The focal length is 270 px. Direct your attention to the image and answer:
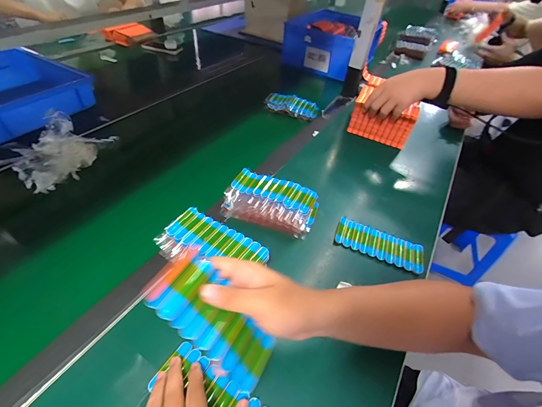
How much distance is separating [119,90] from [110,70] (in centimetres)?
11.7

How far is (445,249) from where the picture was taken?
4.955 feet

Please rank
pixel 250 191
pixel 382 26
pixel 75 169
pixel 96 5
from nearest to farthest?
pixel 250 191, pixel 75 169, pixel 382 26, pixel 96 5

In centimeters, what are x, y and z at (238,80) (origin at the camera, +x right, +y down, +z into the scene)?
(-19.0, -71.9, 155.5)

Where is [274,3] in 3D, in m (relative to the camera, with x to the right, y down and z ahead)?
(0.018, -0.914, 1.219)

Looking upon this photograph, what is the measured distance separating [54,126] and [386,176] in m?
0.738

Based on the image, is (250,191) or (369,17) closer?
(250,191)

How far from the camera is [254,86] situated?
153.8 cm

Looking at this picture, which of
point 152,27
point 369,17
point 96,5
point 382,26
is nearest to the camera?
point 369,17

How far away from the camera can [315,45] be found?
99.6 centimetres

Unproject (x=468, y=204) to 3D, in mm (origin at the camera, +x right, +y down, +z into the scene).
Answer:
(718, 2, 971)

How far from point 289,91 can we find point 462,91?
830 mm

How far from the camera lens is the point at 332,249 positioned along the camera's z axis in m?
0.479

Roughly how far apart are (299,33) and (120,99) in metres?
1.221

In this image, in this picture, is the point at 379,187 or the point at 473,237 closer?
the point at 379,187

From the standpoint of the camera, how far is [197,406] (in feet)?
0.892

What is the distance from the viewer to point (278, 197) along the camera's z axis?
0.475m

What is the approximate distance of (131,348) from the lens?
339 millimetres

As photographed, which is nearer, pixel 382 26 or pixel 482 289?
pixel 482 289

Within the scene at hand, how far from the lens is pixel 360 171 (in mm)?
662

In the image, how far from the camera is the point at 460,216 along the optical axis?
1000mm

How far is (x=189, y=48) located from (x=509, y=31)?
1.798 metres

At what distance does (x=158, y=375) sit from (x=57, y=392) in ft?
0.360
